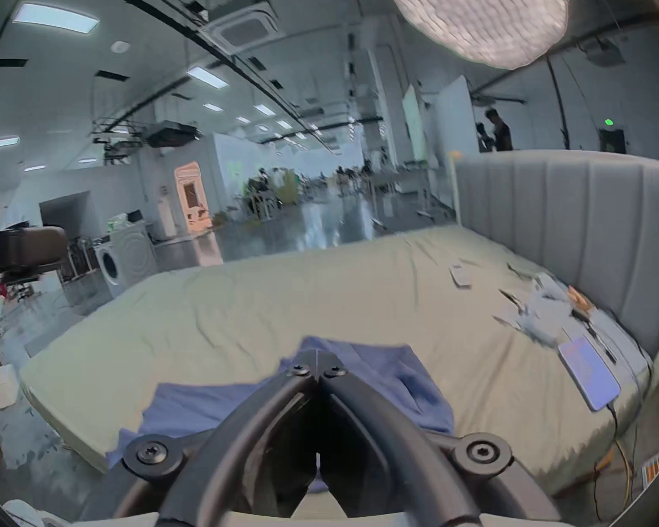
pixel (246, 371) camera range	46 cm
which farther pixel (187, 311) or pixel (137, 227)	pixel (137, 227)
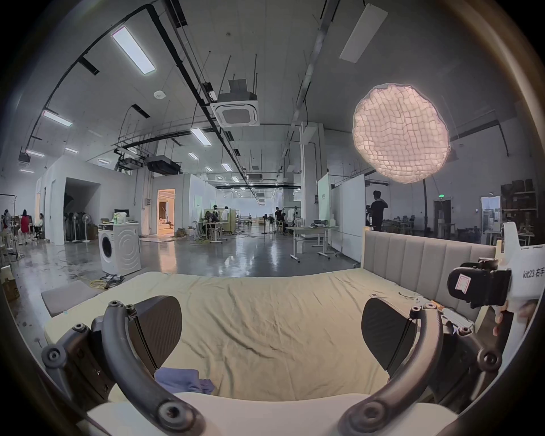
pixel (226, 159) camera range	768 cm
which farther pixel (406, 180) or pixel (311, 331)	pixel (406, 180)
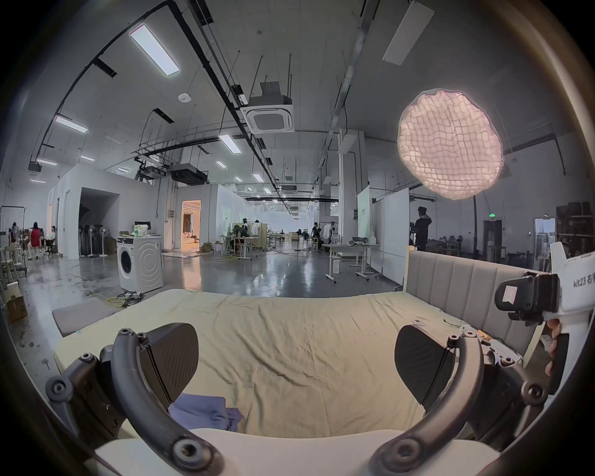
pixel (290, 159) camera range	822 cm
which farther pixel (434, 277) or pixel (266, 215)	pixel (266, 215)
